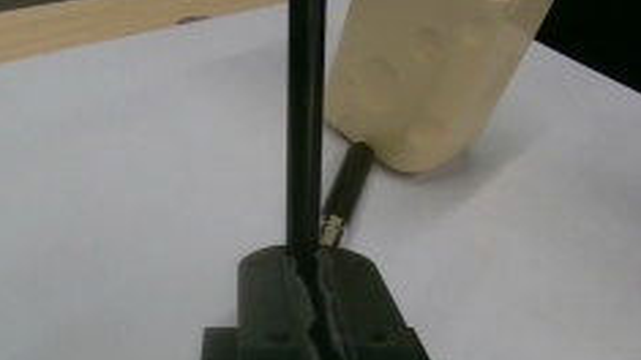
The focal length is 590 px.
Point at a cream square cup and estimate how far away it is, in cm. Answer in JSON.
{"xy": [451, 1], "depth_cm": 27.1}
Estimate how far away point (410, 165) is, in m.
0.333
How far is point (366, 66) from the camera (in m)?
0.316
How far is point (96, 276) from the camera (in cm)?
25.1
